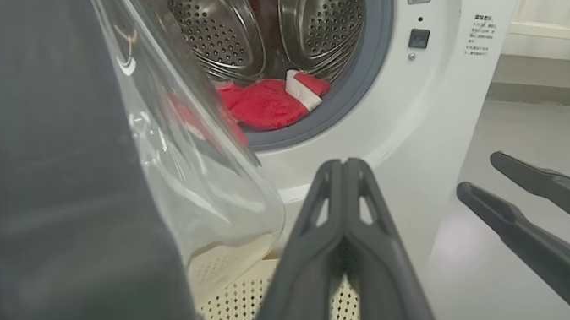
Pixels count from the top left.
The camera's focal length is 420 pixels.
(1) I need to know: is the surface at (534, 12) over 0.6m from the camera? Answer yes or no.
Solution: Yes.
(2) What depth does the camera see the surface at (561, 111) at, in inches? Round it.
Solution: 47in.
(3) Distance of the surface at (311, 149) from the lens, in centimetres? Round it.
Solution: 52cm.
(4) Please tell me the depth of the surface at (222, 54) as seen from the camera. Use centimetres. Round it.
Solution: 81cm.
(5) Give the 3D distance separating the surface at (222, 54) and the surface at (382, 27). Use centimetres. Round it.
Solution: 46cm.
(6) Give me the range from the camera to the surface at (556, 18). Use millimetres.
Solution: 1246mm.
